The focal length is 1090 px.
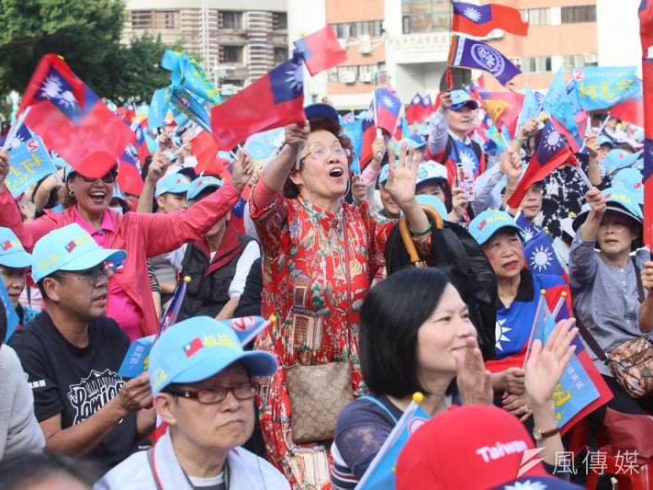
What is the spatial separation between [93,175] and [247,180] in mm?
1025

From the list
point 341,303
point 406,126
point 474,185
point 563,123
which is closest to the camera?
point 341,303

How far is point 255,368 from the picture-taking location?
319 centimetres

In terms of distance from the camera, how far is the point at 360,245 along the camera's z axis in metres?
4.65

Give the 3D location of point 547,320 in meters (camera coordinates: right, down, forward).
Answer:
(0.90, 0.31, 4.42)

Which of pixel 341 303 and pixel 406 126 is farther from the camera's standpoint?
pixel 406 126

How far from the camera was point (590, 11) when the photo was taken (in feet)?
185

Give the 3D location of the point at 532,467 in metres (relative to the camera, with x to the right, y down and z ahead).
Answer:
(0.47, 0.51, 2.51)

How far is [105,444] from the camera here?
432 centimetres

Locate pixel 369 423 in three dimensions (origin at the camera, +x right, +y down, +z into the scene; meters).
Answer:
(0.14, 0.57, 3.48)

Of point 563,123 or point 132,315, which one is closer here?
point 132,315

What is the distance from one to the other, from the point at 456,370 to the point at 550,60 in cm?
5648

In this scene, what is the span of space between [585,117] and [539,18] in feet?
156

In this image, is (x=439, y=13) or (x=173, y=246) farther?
(x=439, y=13)

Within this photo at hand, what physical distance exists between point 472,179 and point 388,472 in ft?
18.9

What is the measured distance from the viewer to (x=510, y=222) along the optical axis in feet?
19.7

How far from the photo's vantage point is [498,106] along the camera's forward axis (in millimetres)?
14040

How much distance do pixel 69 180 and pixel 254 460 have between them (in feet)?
10.5

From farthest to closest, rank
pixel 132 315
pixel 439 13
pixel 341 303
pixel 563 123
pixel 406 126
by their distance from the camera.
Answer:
pixel 439 13 > pixel 406 126 > pixel 563 123 > pixel 132 315 > pixel 341 303

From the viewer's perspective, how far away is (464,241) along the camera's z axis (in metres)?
4.87

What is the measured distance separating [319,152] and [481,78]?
1629cm

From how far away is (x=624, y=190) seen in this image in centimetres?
677

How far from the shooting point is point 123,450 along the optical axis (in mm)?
4355
